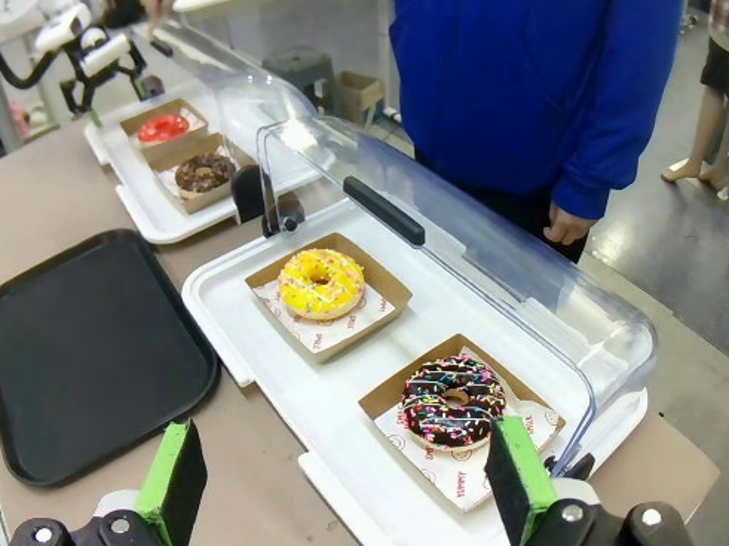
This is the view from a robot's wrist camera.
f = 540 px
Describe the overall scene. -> Frosted donuts sit in cardboard holders on white trays with clear, curved covers, next to an empty black tray on a tan table. Two black gripper fingers with green strips reach in from the bottom of the view. A person in a blue top stands behind the table, and other robotic equipment is visible at the upper left.
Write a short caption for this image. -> Robot gripper facing a donut display
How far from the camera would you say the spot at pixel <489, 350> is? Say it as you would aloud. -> fifty-four centimetres
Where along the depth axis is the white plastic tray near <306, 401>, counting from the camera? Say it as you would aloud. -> fifty-one centimetres
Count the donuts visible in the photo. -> Four donuts
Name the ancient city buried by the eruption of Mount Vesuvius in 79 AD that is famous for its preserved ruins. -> Pompeii
